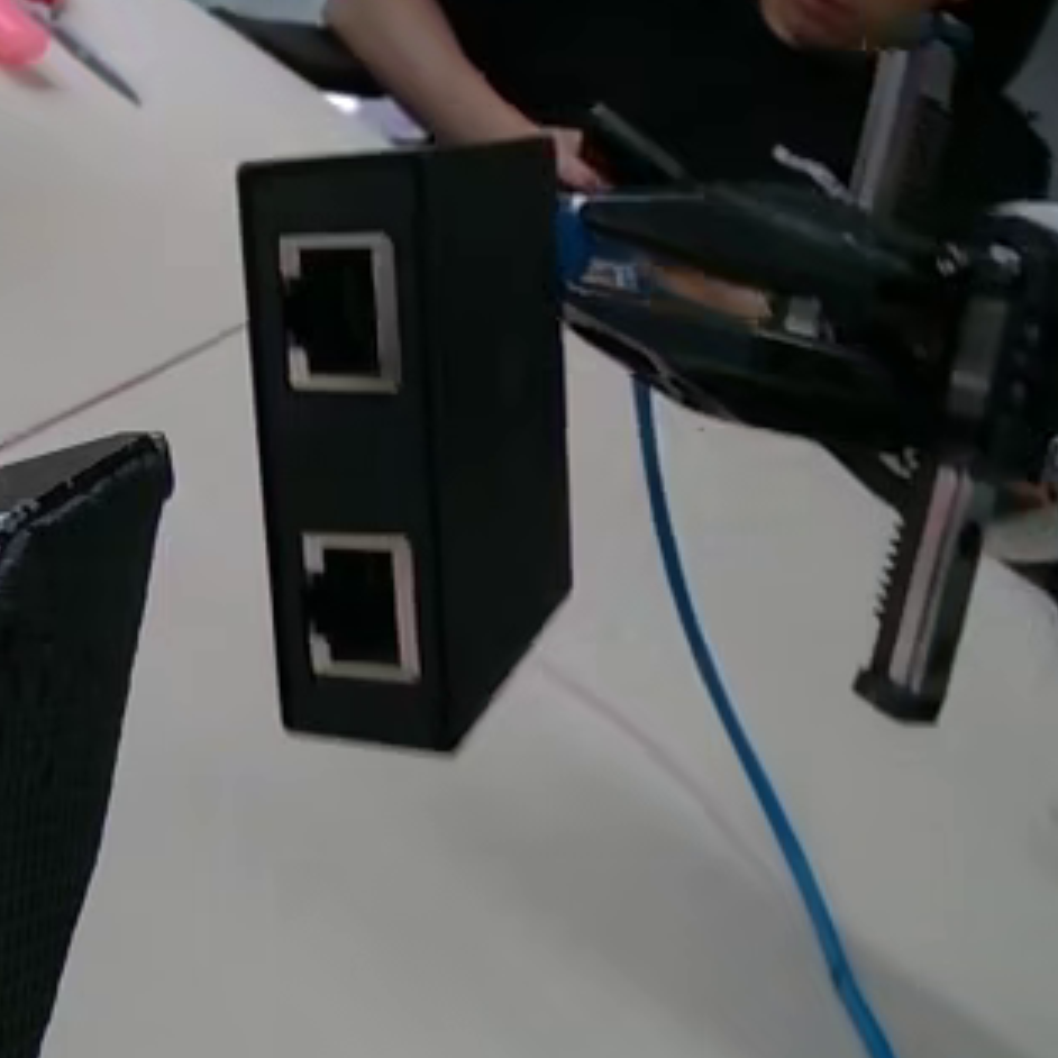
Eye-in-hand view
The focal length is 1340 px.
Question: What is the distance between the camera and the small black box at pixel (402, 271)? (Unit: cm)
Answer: 12.1 centimeters

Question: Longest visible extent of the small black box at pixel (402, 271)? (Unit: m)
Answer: 0.056 meters

